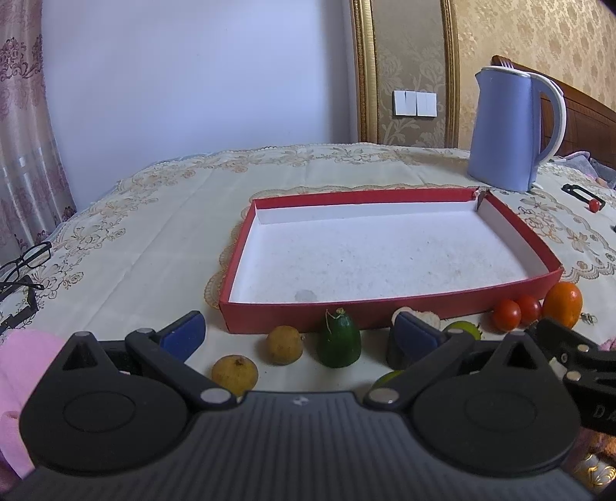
Q: I'm about to grab the brown fruit located at [285, 347]. How wide is it?
(A) 2 centimeters
(B) 5 centimeters
A: A
